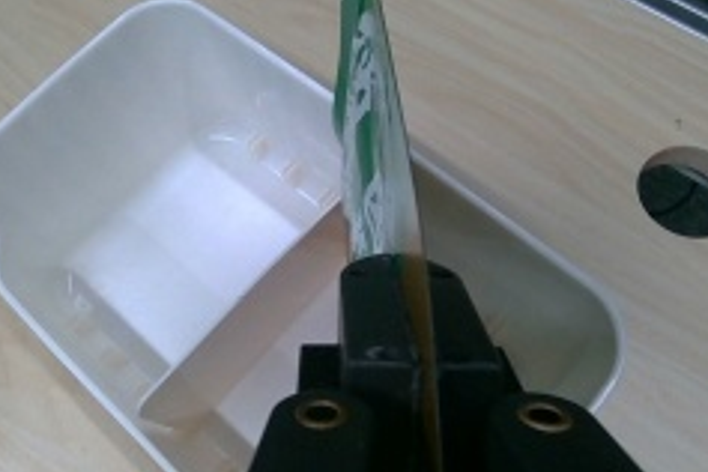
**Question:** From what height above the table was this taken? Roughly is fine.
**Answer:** 30 centimetres

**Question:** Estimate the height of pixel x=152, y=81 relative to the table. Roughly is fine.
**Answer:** 5 centimetres

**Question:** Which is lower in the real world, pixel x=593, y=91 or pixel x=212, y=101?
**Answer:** Pixel x=593, y=91

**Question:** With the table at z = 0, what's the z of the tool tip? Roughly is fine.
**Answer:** 19 centimetres

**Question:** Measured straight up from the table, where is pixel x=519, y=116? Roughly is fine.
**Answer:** 0 centimetres

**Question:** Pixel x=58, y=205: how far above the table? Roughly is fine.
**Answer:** 4 centimetres

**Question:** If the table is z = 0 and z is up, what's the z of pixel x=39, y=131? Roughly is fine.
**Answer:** 8 centimetres

